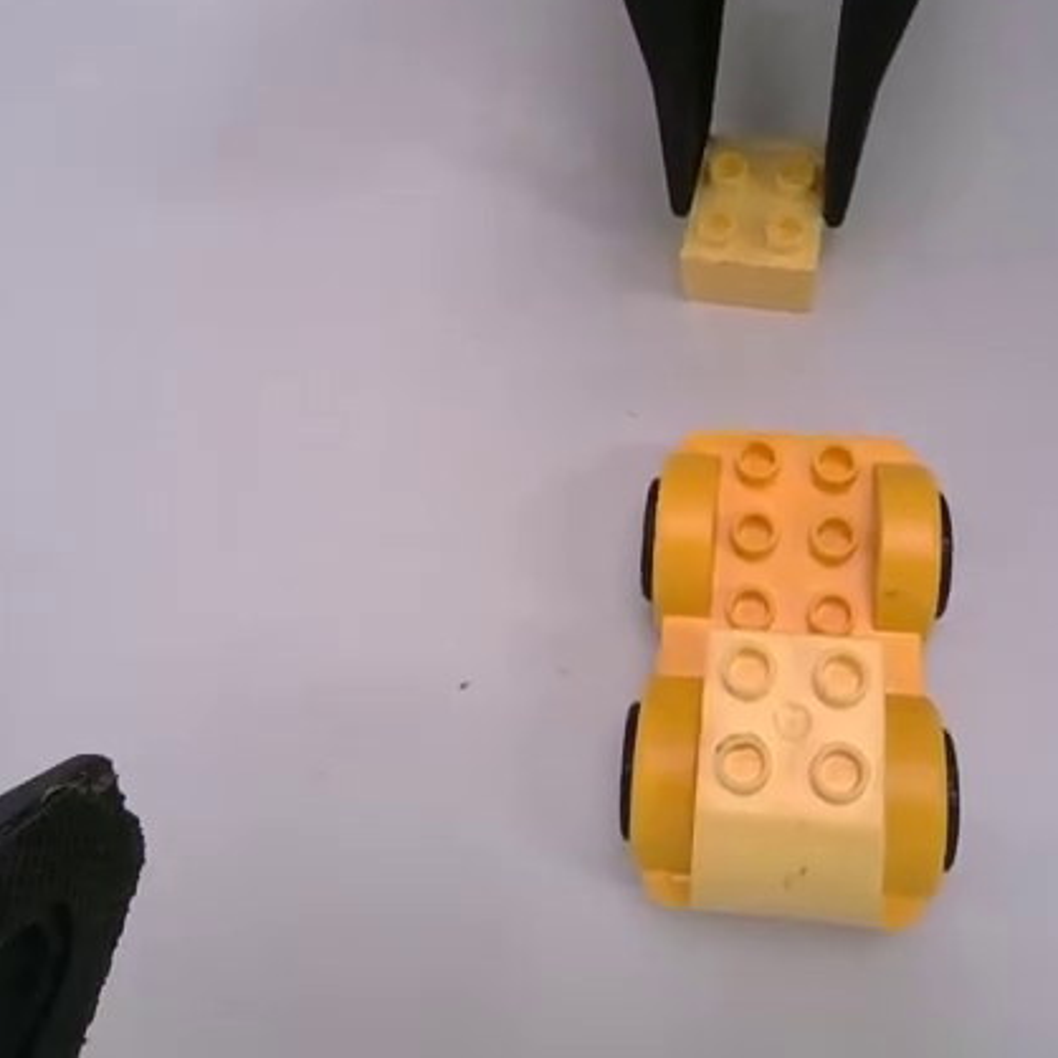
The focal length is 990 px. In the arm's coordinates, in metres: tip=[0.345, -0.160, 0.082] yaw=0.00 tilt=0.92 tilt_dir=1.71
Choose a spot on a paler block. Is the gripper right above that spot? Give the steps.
Paler block: pixel (790, 768)
Going straight down, the gripper lands at: (697, 867)
Gap right in the image ≈ 0.016 m
Gap up in the image ≈ 0.015 m
Image right, in the arm's axes = (cos(yaw), sin(yaw)) = (cos(0.00), sin(0.00)) = (1.000, 0.000)
Image up, in the arm's axes = (-sin(yaw), cos(yaw)) = (0.000, 1.000)
Move = gap right · image right + gap up · image up = 0.016 · (1.000, 0.000) + 0.015 · (0.000, 1.000) = (0.016, 0.015) m
Target = tip + move = (0.345, -0.160) + (0.016, 0.015) = (0.361, -0.145) m
Distance to move = √(0.016² + 0.015²) = 0.022 m
Lined up (within 0.02 m)? 0.022 ≥ 0.02, so no
